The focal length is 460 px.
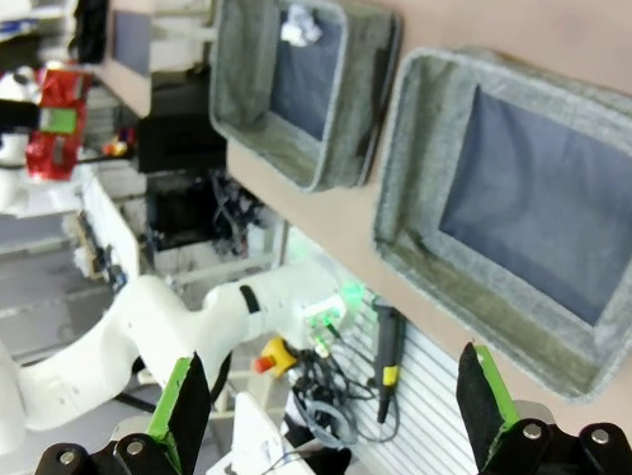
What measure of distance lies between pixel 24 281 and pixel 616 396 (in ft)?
14.724

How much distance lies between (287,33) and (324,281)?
46.5 centimetres

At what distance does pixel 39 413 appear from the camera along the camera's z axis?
621 millimetres

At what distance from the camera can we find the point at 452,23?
0.436 meters

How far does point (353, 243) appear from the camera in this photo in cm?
63.2

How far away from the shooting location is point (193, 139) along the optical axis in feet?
5.825

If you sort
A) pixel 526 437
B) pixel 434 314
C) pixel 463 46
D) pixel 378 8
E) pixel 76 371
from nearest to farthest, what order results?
pixel 526 437 → pixel 463 46 → pixel 378 8 → pixel 434 314 → pixel 76 371

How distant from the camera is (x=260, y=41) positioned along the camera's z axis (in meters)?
0.680

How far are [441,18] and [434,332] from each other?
357 mm

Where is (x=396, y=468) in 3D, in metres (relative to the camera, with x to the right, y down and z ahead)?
(0.168, 0.466, 0.864)

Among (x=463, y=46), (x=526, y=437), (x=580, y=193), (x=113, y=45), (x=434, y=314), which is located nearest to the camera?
(x=526, y=437)

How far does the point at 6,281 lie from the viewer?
365.6 centimetres

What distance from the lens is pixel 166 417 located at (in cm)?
10.8

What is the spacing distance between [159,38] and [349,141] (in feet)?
4.639

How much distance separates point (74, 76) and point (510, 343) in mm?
498

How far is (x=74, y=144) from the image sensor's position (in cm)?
44.4

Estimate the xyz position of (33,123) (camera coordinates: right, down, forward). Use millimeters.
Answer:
(-279, -114, 396)

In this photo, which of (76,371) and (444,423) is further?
(444,423)

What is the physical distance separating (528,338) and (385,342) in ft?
1.302

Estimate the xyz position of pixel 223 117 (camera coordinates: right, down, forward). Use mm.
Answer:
(-144, -190, 713)

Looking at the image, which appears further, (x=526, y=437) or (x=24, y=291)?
(x=24, y=291)

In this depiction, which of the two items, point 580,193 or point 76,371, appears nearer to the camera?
point 580,193

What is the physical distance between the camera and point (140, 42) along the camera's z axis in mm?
1558
